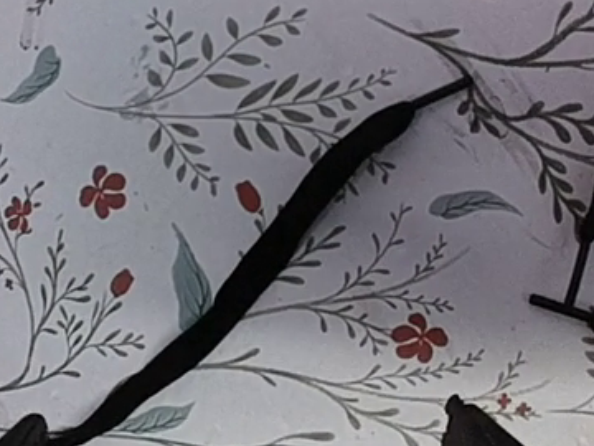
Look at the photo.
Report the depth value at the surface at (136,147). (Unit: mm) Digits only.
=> 168
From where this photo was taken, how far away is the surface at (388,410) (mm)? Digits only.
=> 153
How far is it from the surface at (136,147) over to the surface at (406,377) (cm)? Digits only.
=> 10.5
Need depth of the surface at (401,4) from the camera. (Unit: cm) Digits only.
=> 15.1
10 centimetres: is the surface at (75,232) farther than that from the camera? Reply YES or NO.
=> YES
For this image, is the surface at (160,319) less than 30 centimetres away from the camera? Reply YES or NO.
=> YES
